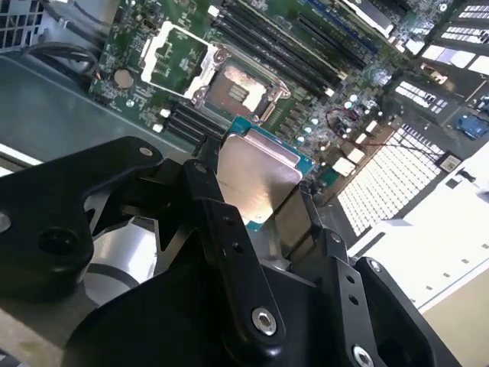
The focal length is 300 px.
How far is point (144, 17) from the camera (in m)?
0.299
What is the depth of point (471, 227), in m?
0.479
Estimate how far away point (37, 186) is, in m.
0.071
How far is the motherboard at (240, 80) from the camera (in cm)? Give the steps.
Actual size ~ 33.1 cm
Opposite edges: (93, 80), (390, 80)
Size in pixels = 390 - 93 = 297 px
Depth = focal length * actual size / size in pixels = 300 * 33.1 / 297 = 33.4 cm
